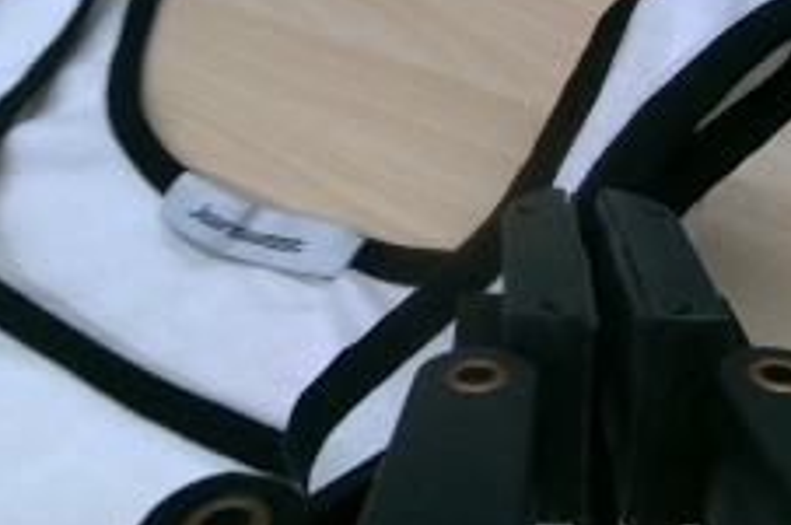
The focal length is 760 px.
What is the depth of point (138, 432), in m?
0.16
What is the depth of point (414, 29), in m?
0.23
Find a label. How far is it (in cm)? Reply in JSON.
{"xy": [257, 229], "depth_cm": 18.7}
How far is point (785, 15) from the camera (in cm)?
12.6
